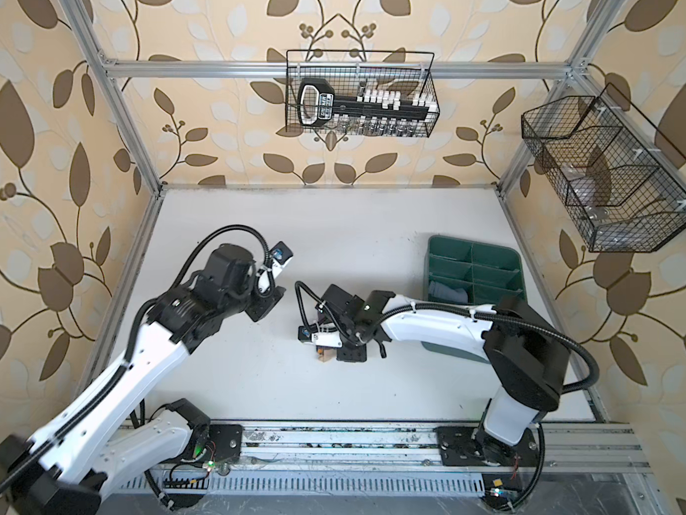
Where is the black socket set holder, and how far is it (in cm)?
(370, 110), 84.3 cm
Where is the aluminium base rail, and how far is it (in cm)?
(585, 457), 74.8 cm
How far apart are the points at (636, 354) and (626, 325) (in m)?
0.058
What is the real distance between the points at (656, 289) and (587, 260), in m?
0.186
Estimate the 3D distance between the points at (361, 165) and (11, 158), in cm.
89.4
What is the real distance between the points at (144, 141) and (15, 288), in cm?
58.5
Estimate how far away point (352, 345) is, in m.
0.734
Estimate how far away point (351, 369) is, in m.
0.782
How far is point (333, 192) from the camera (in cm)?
122.1
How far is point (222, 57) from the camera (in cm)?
92.9
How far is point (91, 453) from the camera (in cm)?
39.9
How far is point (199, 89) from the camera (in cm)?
99.3
